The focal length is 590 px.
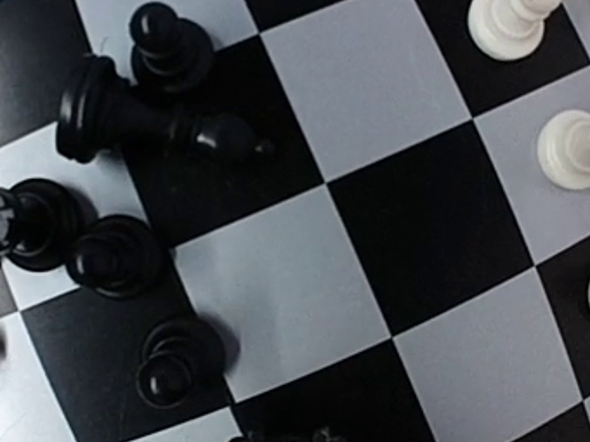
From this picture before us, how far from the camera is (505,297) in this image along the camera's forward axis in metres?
0.110

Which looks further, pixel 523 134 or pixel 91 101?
pixel 523 134

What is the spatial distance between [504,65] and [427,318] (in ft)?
0.171

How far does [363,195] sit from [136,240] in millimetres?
42

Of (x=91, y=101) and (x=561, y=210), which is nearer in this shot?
(x=91, y=101)

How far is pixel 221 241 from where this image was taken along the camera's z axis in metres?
0.108

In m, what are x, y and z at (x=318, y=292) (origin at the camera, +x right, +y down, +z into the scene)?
(0.004, 0.013, 0.109)

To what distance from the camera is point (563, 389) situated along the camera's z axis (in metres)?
0.110

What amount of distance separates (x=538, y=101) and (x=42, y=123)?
99 mm

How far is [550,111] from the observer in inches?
4.37

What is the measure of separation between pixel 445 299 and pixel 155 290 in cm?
5.4

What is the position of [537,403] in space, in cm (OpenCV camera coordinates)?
(4.9, 3.8, 11.0)

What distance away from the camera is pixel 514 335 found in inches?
4.32

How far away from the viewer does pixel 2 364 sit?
106 millimetres

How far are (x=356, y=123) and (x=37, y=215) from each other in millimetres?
61

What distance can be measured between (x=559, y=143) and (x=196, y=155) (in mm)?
68

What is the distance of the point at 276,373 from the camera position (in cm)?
10.8

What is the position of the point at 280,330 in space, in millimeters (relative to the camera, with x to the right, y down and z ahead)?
(-3, 20, 108)

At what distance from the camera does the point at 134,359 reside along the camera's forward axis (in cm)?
10.7

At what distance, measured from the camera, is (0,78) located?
0.353 ft
